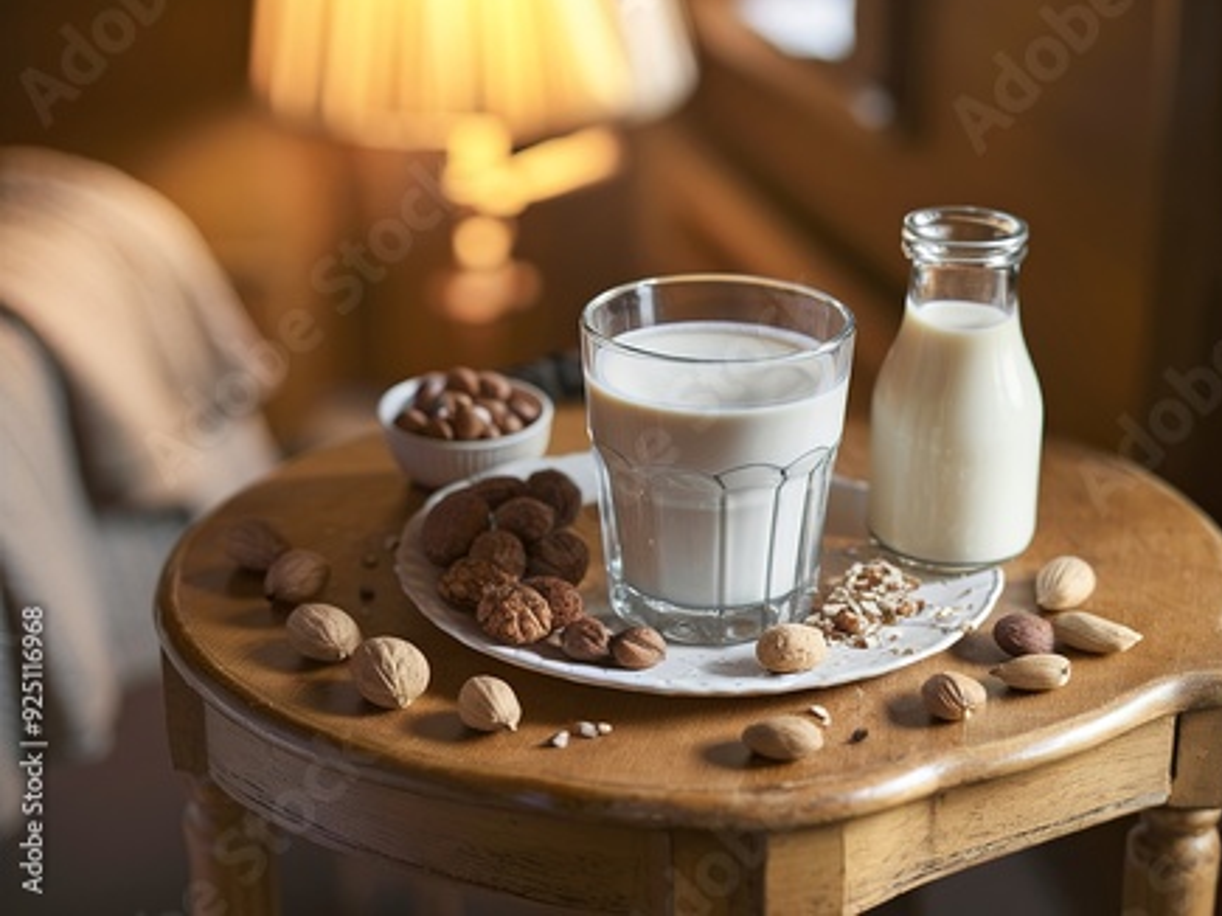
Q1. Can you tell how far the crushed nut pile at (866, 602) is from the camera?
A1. 99.9 cm.

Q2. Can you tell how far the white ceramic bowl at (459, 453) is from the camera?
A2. 109.7 cm.

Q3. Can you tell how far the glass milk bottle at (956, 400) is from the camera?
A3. 102.2 cm.

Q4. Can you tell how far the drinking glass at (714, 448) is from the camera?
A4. 96.0 cm.

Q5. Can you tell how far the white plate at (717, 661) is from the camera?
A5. 96.5 cm.

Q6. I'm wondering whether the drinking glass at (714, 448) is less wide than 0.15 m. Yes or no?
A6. yes

